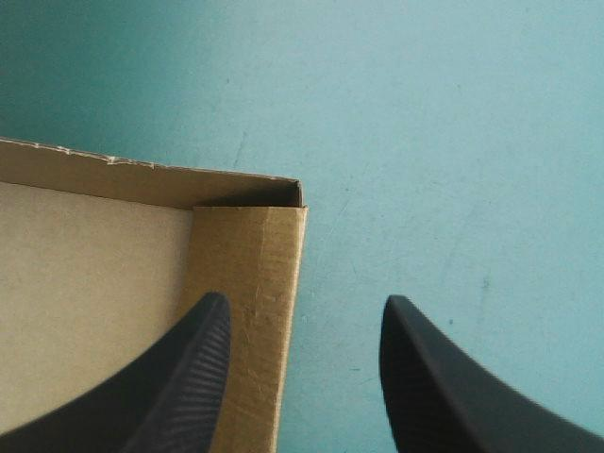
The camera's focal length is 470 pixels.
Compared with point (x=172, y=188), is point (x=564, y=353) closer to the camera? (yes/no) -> No.
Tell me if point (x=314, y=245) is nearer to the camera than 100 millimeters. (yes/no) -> No.
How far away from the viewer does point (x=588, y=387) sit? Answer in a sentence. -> The photo places point (x=588, y=387) at a depth of 335 millimeters.
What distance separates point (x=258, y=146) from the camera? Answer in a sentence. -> Along the camera's viewing axis, point (x=258, y=146) is 319 millimeters out.
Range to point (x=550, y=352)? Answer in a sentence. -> From the lens, point (x=550, y=352) is about 334 millimeters away.
